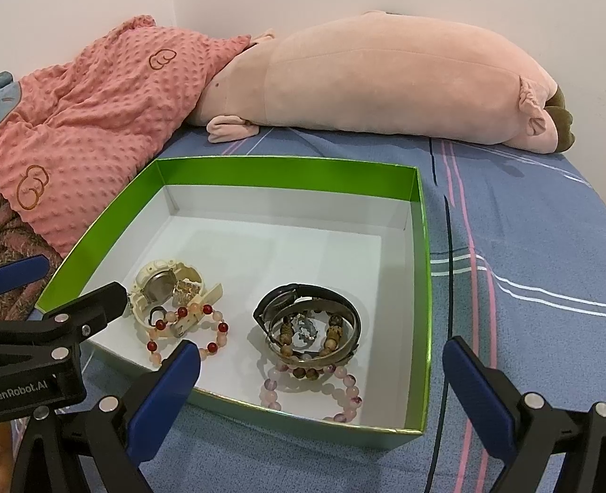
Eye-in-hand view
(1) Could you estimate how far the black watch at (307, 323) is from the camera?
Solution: 20.4 centimeters
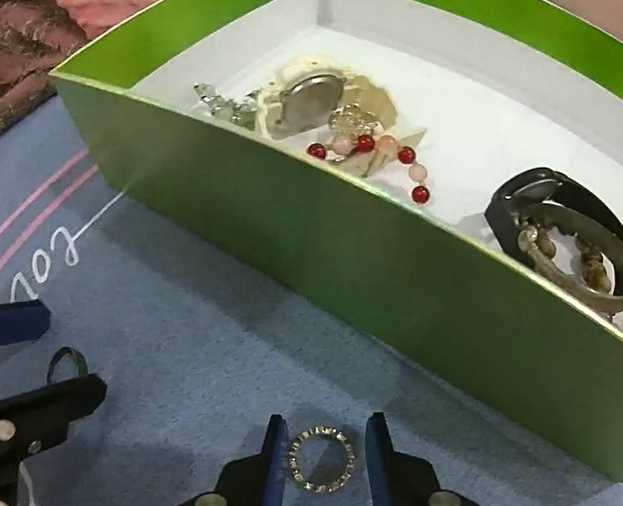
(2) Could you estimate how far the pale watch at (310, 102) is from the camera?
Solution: 18.5 centimeters
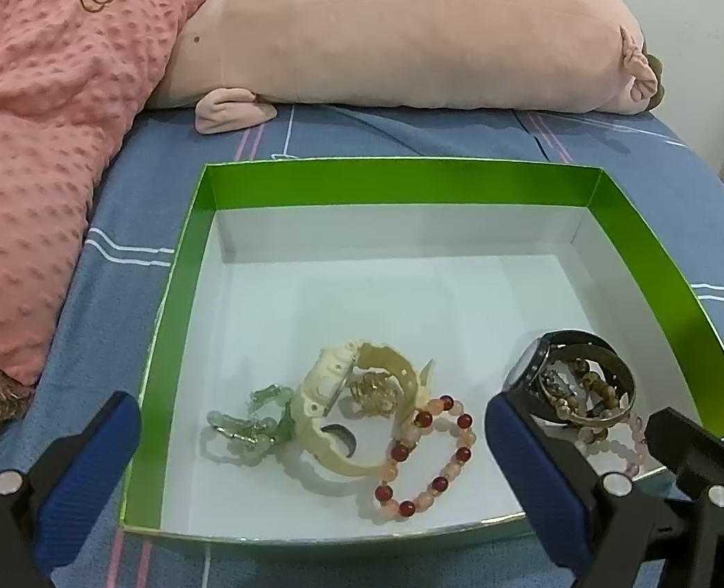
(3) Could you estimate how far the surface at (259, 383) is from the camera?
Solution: 22.4 centimeters
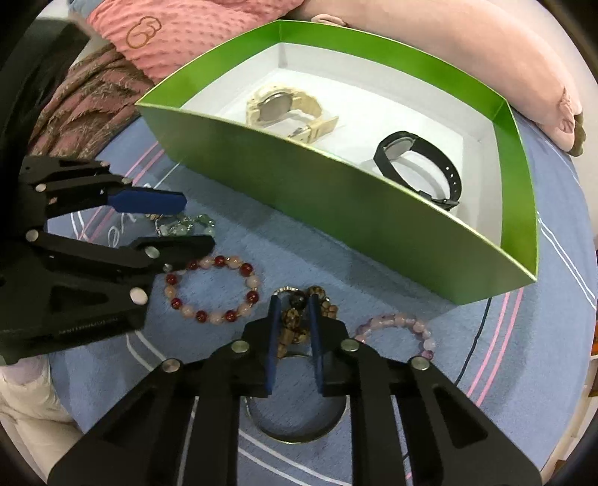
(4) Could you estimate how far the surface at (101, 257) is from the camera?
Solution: 6.7 centimeters
